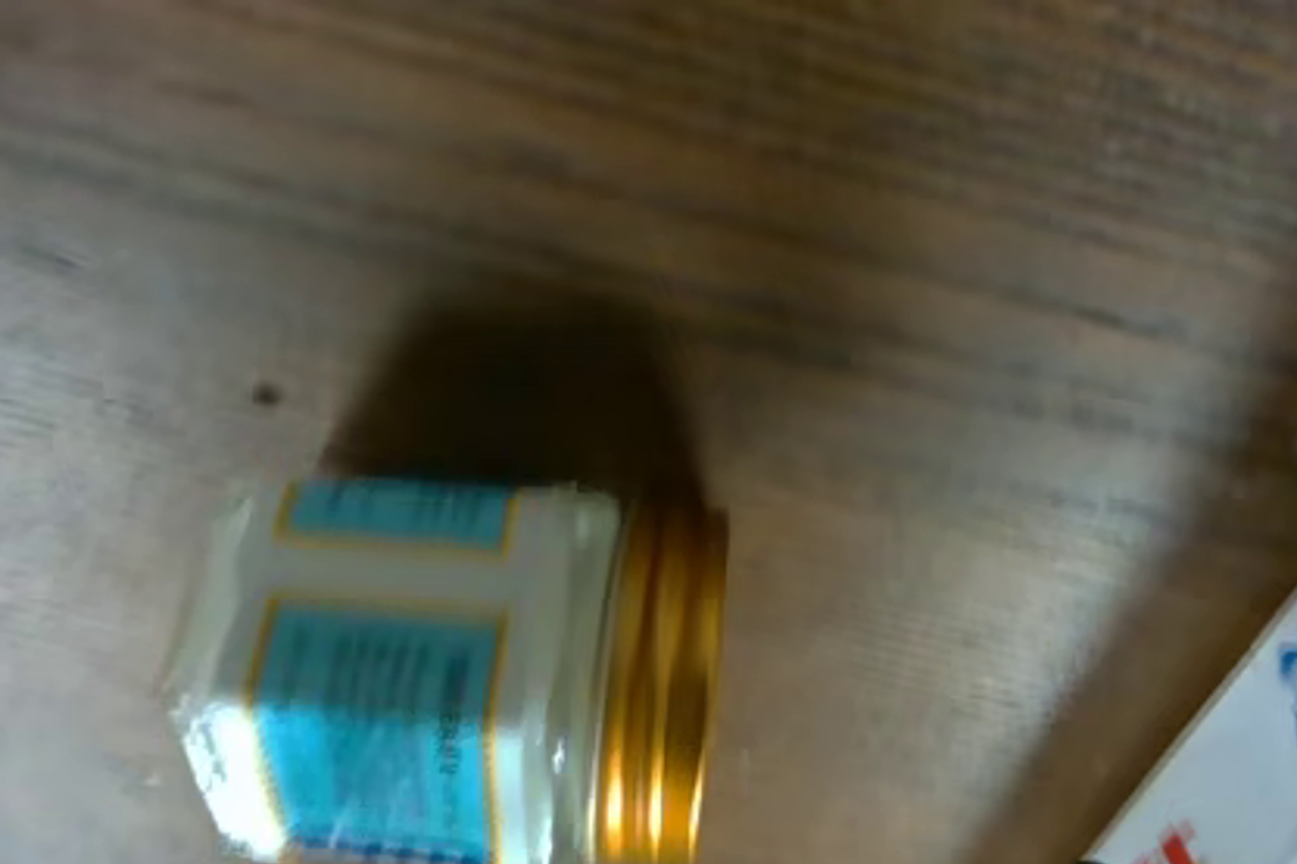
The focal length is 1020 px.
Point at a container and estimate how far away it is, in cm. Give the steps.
Location: (447, 659)
Opposite edges: (177, 654), (711, 703)
Size in pixels = sqrt((711 - 177)^2 + (703 - 654)^2) = 536 px
Real size ≈ 4.9 cm
Depth = focal length * real size / size in pixels = 1020 * 4.9 / 536 = 9.3 cm
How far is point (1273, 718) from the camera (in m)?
0.117
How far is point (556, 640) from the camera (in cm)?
9.0
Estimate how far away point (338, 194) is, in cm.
10.2
